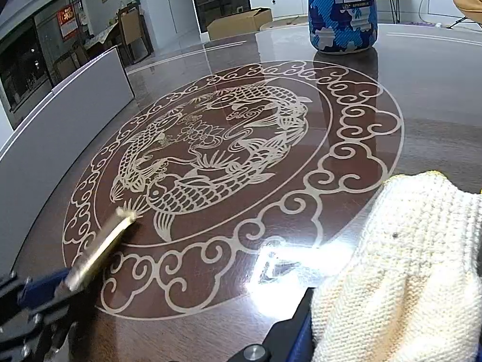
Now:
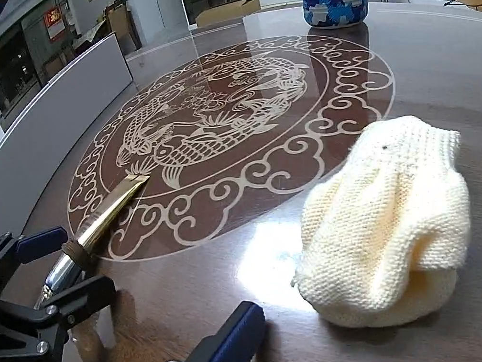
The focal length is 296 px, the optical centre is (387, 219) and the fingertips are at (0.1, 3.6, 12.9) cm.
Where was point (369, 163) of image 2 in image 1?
[375, 261]
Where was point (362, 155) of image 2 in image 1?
[368, 247]
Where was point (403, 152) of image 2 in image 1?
[417, 243]
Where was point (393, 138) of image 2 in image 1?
[408, 216]
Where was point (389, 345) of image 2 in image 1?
out of view
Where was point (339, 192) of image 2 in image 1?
[339, 302]
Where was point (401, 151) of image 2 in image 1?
[414, 240]
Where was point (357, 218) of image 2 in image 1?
[355, 338]
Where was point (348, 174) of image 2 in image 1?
[350, 278]
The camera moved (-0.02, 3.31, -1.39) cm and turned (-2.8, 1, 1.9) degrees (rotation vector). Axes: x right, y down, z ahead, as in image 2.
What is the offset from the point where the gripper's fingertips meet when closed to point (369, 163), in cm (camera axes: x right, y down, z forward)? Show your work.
In image 1: (375, 261)
Lens distortion: small
With the camera's turn undone = (375, 261) rotated by (2.8, -1, -1.9) degrees = (371, 247)
Parallax in y = 247 − 163 = 84 px
Pixels from centre = 247 − 219 = 28 px
Depth = (focal length × move down − pixels from centre × move ahead) ÷ parallax = (296 × 3.31 − 28 × (-1.39)) ÷ 84 = (979.76 − (-38.92)) ÷ 84 = 1018.68 ÷ 84 = 12.1 cm
Right of the camera = (x − centre x) × depth ÷ focal length = (369 − 387) × 12.1 ÷ 296 = -0.7 cm
Down from the camera = (y − centre y) × depth ÷ focal length = (163 − 219) × 12.1 ÷ 296 = -2.3 cm
Offset = (right, down, depth) − fingertips = (-0.7, -2.3, 12.1) − (0.1, 3.6, 12.9) = (-0.8, -5.9, -0.8) cm
Between the fingers? no
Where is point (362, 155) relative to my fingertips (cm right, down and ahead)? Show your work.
In image 1: (368, 247)
Lens distortion: small
With the camera's turn undone = (368, 247) rotated by (2.8, -1, -1.9) degrees = (364, 233)
Parallax in y = 233 − 155 = 78 px
Pixels from centre = 233 − 219 = 14 px
Depth = (focal length × move down − pixels from centre × move ahead) ÷ parallax = (296 × 3.31 − 14 × (-1.39)) ÷ 78 = (979.76 − (-19.46)) ÷ 78 = 999.22 ÷ 78 = 12.8 cm
Right of the camera = (x − centre x) × depth ÷ focal length = (362 − 387) × 12.8 ÷ 296 = -1.1 cm
Down from the camera = (y − centre y) × depth ÷ focal length = (155 − 219) × 12.8 ÷ 296 = -2.8 cm
Offset = (right, down, depth) − fingertips = (-1.1, -2.8, 12.8) − (0.1, 3.6, 12.9) = (-1.2, -6.4, -0.1) cm
Between the fingers? no
